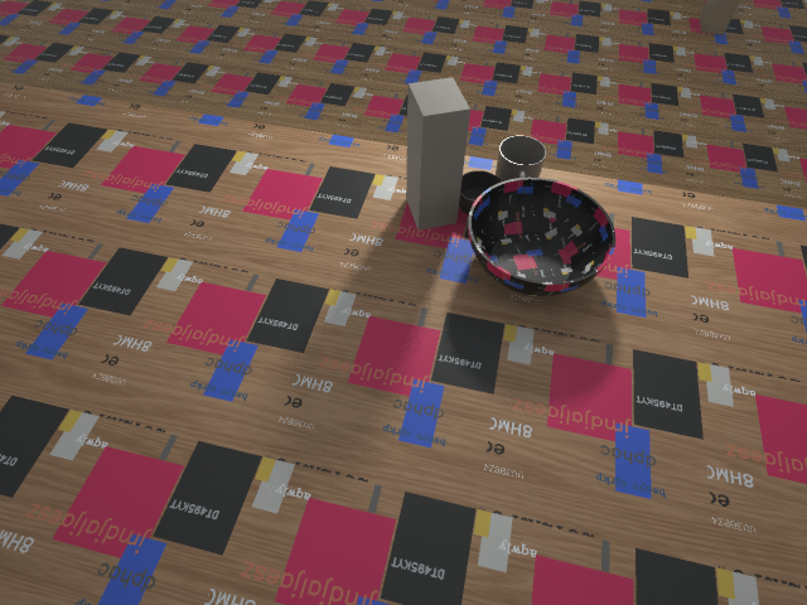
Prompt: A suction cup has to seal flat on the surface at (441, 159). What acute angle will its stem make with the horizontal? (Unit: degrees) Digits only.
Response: 0

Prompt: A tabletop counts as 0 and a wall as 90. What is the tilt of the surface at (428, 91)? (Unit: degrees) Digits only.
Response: 0

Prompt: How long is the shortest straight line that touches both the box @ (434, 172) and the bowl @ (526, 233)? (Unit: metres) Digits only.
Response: 0.034

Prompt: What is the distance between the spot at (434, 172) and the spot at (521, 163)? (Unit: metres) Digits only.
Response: 0.244

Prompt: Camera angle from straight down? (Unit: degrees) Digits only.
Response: 36

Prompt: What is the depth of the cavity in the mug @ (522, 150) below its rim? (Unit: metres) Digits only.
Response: 0.073

